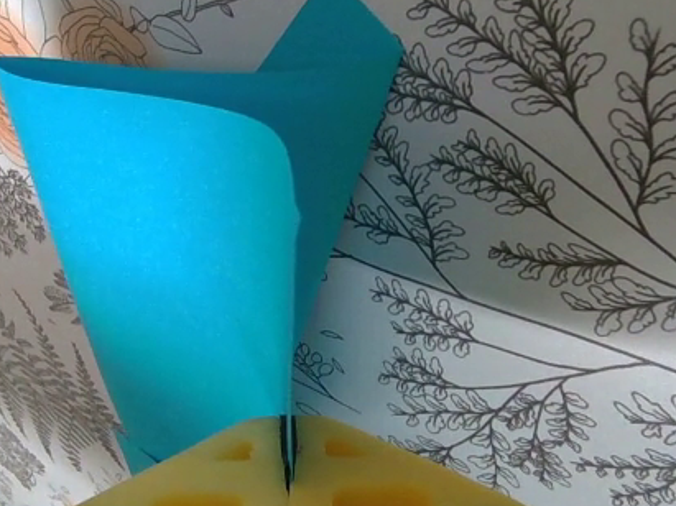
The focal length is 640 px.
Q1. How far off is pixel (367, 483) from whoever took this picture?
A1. That's 0.073 meters.

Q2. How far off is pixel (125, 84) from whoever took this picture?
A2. That's 0.098 meters.

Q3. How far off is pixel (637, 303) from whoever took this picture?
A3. That's 0.090 meters.

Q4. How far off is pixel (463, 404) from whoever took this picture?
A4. That's 0.119 meters.

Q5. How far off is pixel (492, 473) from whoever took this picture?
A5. That's 0.125 meters.

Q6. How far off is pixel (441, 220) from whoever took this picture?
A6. That's 0.100 meters.

